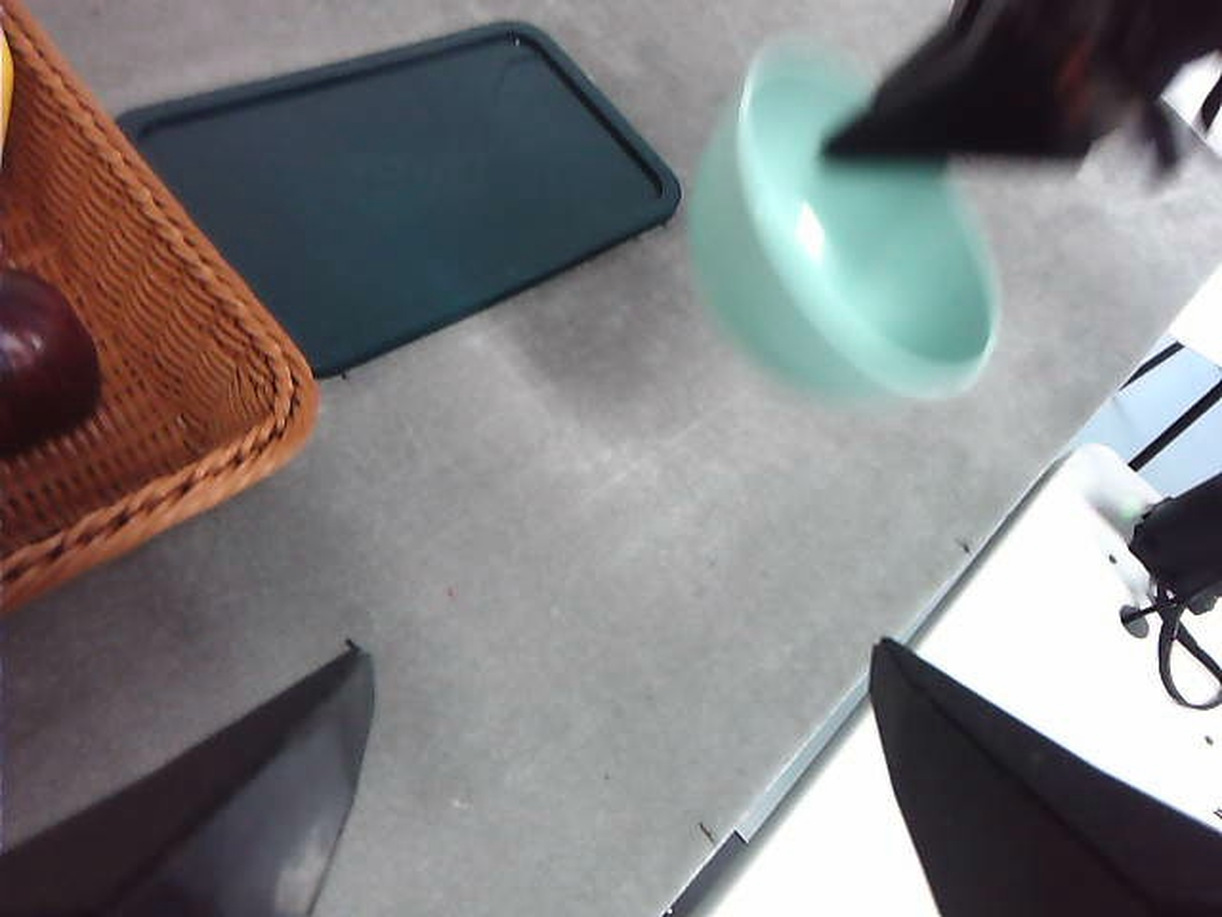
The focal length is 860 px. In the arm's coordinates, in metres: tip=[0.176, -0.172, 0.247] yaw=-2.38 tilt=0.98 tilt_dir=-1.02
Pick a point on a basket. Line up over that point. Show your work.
Basket: pixel (134, 383)
Spot straight below the gripper: (433, 895)
Offset right in the image ≈ -0.142 m
Offset up in the image ≈ 0.174 m
Image right, in the arm's axes = (cos(yaw), sin(yaw)) = (cos(-2.38), sin(-2.38)) = (-0.724, -0.690)
Image up, in the arm's axes = (-sin(yaw), cos(yaw)) = (0.690, -0.724)
Move = offset right × image right + offset up × image up = -0.142 × (-0.724, -0.690) + 0.174 × (0.690, -0.724) = (0.223, -0.028) m
New position = tip + move = (0.176, -0.172) + (0.223, -0.028) = (0.399, -0.200) m
Length of the move = √(0.223² + (-0.028)²) = 0.225 m
Lined up before moving (within 0.02 m)? 0.225 ≥ 0.02, so no
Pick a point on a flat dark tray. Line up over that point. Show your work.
Flat dark tray: pixel (403, 182)
Spot straight below the gripper: (433, 895)
Offset right in the image ≈ -0.059 m
Offset up in the image ≈ 0.327 m
Image right, in the arm's axes = (cos(yaw), sin(yaw)) = (cos(-2.38), sin(-2.38)) = (-0.724, -0.690)
Image up, in the arm's axes = (-sin(yaw), cos(yaw)) = (0.690, -0.724)
Move = offset right × image right + offset up × image up = -0.059 × (-0.724, -0.690) + 0.327 × (0.690, -0.724) = (0.268, -0.196) m
New position = tip + move = (0.176, -0.172) + (0.268, -0.196) = (0.444, -0.368) m
Length of the move = √(0.268² + (-0.196)²) = 0.332 m
Lined up before moving (within 0.02 m)? 0.332 ≥ 0.02, so no
